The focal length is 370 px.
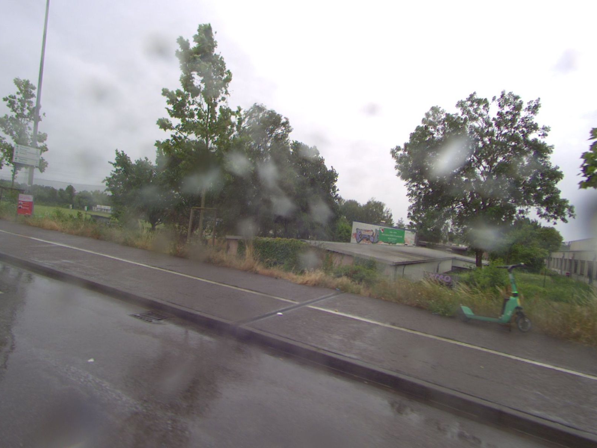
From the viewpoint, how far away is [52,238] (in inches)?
483

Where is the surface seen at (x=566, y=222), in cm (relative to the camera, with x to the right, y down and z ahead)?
(2206, -10, 3089)

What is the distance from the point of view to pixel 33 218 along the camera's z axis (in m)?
15.6

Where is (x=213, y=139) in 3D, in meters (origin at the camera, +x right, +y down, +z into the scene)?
(-2.87, -2.74, 12.39)

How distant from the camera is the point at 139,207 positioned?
4907 centimetres

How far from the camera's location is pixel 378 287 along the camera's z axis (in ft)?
28.8

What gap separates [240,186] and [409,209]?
2153 cm

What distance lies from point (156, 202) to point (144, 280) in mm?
53063

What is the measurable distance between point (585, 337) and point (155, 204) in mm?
49622

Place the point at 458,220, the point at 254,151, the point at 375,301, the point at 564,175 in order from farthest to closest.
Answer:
the point at 254,151 > the point at 458,220 > the point at 564,175 > the point at 375,301

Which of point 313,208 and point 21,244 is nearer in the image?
point 21,244

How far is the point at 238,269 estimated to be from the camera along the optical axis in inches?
401

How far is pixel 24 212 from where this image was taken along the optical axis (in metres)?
16.0

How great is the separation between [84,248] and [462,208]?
104ft

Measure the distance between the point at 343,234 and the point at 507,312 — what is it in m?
55.3

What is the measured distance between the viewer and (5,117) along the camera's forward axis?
18852mm

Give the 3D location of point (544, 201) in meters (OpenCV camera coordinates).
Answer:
(20.57, -1.83, 31.28)

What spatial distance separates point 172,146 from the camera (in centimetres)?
1265

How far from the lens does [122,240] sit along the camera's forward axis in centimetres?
1274

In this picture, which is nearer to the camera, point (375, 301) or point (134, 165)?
point (375, 301)

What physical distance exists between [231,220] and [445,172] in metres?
23.1

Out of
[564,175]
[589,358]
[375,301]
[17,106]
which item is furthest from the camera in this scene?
[564,175]

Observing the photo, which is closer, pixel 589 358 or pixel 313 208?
pixel 589 358
